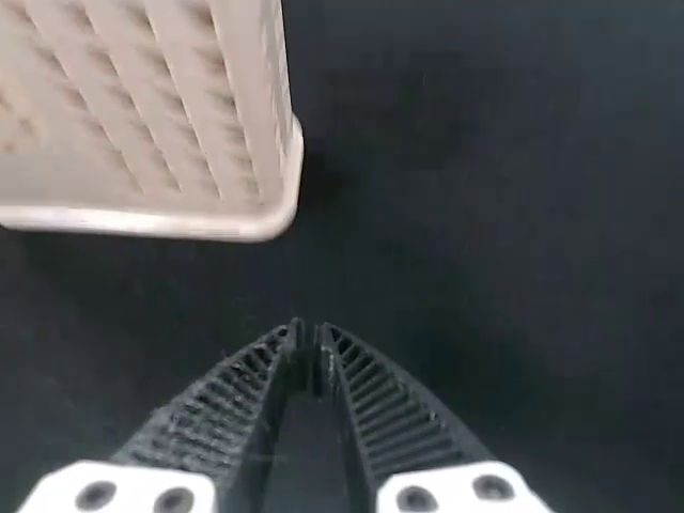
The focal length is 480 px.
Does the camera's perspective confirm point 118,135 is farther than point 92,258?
No

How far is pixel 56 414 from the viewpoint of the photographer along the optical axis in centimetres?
18.3

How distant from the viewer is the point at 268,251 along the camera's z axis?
210mm

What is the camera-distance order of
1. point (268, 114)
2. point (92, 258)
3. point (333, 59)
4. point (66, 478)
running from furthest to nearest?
1. point (333, 59)
2. point (92, 258)
3. point (268, 114)
4. point (66, 478)

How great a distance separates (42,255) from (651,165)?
270 mm

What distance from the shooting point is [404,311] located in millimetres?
197

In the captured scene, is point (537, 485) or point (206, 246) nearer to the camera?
point (537, 485)

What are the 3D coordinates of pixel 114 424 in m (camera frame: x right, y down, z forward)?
(-0.082, 0.065, 0.181)

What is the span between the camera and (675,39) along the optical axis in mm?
246

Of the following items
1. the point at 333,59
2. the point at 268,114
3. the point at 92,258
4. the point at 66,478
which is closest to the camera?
the point at 66,478

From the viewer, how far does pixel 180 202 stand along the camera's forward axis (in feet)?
0.696

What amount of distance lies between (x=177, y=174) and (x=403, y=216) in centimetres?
9.6

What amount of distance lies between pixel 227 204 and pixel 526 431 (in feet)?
0.489

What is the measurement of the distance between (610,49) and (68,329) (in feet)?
0.932

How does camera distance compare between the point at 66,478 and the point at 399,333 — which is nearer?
the point at 66,478

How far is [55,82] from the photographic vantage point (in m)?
0.147

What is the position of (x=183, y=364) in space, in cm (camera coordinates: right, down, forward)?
(-5.9, 4.5, 18.9)

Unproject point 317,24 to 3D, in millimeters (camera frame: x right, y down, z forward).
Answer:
(-10, -123, 265)

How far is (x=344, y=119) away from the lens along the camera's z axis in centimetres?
23.7

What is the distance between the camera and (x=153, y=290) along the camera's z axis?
0.203m

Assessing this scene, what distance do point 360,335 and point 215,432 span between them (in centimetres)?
11.0

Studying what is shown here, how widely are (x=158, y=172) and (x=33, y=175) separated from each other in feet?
0.170

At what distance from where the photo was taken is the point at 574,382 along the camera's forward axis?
0.184 meters
